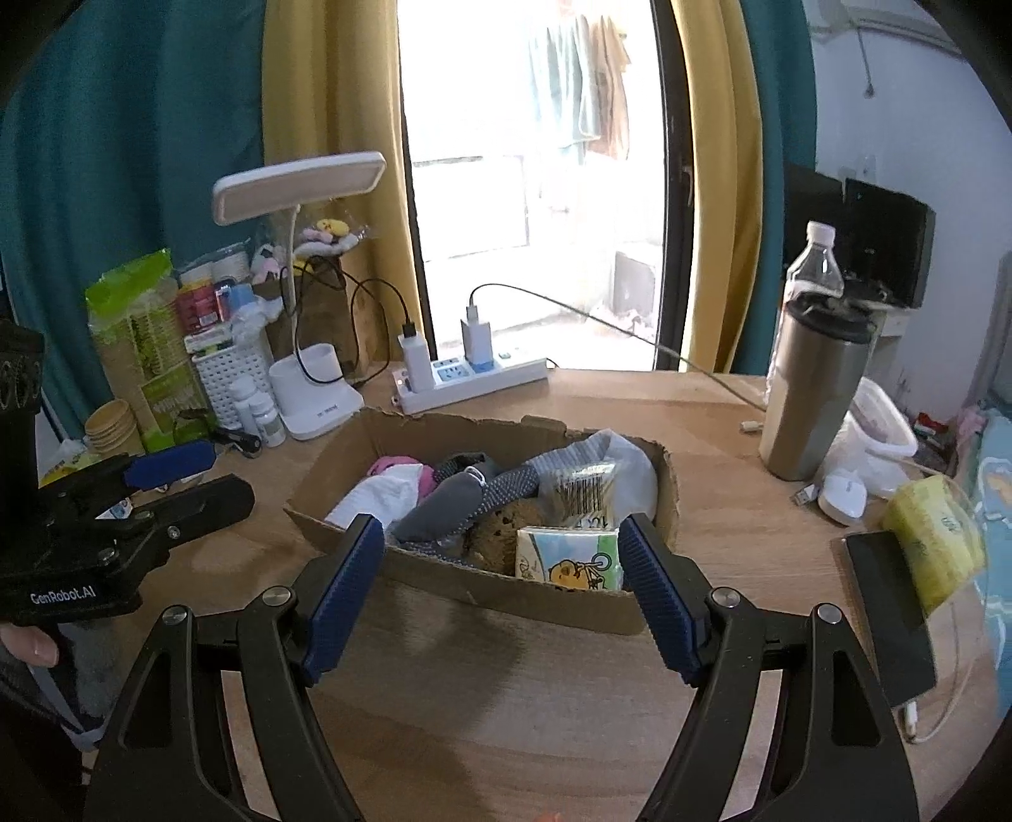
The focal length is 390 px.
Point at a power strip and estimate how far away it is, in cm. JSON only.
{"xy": [458, 380], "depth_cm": 45.9}
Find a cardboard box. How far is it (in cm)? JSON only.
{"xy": [374, 435], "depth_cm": 35.0}
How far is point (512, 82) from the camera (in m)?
1.366
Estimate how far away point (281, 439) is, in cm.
41.7
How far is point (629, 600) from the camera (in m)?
0.177
